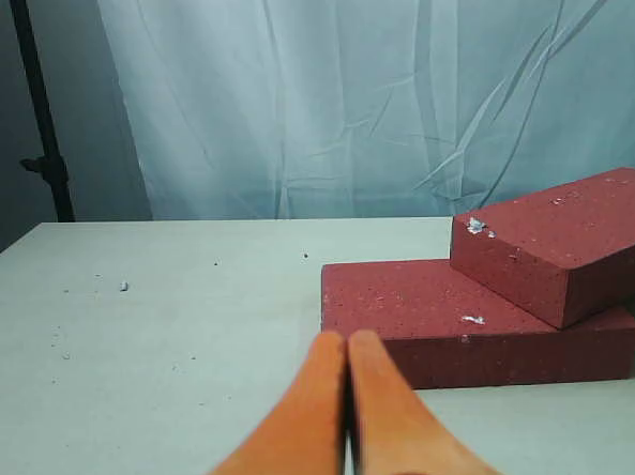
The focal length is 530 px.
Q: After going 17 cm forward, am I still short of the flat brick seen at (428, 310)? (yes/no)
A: yes
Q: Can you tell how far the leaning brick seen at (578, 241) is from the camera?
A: 40.9 cm
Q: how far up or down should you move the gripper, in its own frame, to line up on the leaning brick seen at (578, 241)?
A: down: 7.8 cm
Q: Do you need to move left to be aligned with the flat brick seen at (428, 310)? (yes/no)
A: no
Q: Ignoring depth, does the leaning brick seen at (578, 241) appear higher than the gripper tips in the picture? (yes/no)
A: yes
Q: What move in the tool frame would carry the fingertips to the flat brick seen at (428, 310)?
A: right: 6.8 cm, down: 13.3 cm, forward: 26.8 cm
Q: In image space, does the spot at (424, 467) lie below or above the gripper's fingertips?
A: below
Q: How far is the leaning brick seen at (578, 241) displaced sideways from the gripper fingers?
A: right: 18.1 cm
